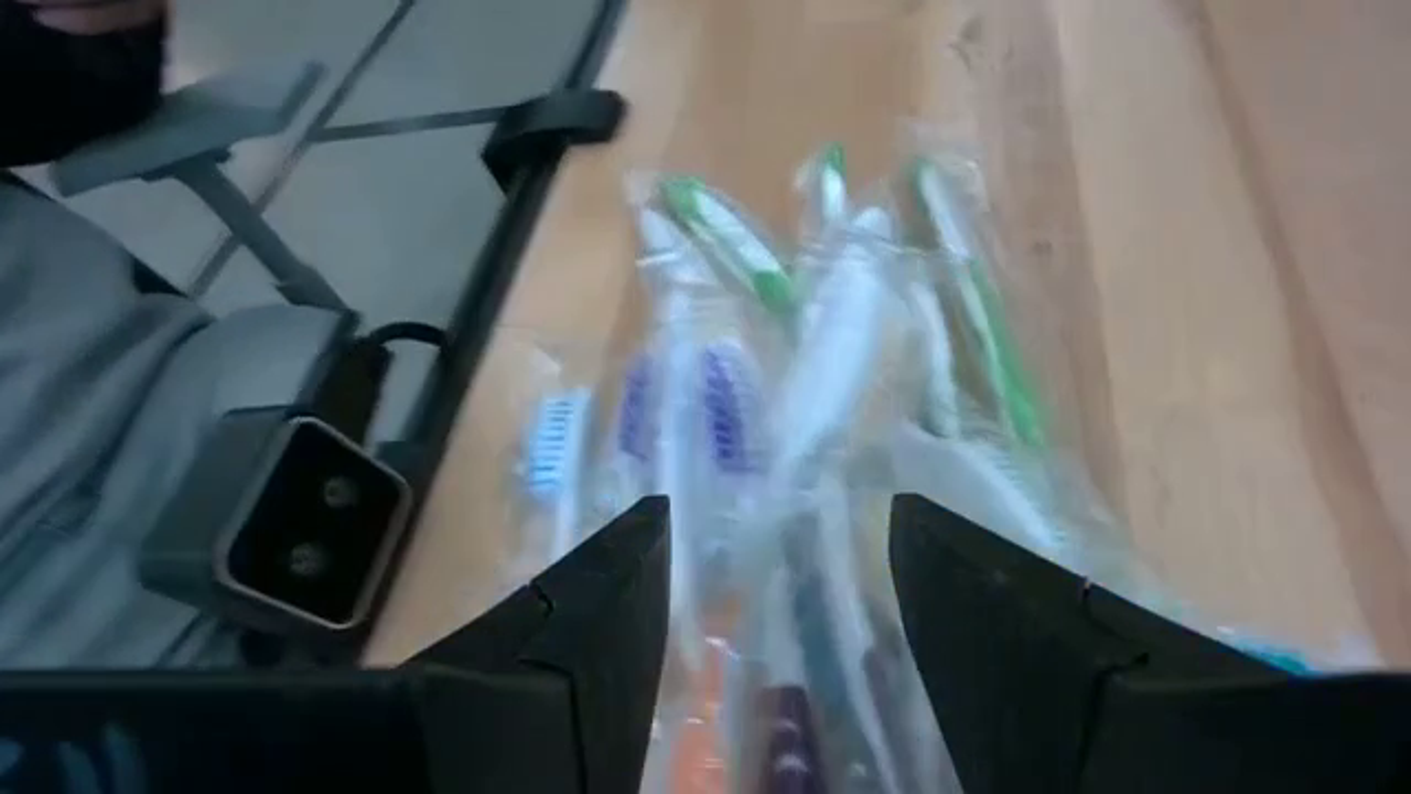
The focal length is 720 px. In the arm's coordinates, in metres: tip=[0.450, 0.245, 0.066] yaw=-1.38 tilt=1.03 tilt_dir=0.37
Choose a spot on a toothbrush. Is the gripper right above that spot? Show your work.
Toothbrush: at (565, 411)
Where the gripper would land: (826, 624)
Offset right in the picture ≈ -0.059 m
Offset up in the picture ≈ 0.056 m
Picture right, in the arm's axes = (cos(yaw), sin(yaw)) = (cos(-1.38), sin(-1.38)) = (0.190, -0.982)
Picture up, in the arm's axes = (-sin(yaw), cos(yaw)) = (0.982, 0.190)
Move = offset right · picture right + offset up · picture up = -0.059 · (0.190, -0.982) + 0.056 · (0.982, 0.190) = (0.044, 0.069) m
New position = tip + move = (0.450, 0.245) + (0.044, 0.069) = (0.494, 0.314) m
Length of the move = √(0.044² + 0.069²) = 0.082 m
Lined up (within 0.02 m)? 0.082 ≥ 0.02, so no
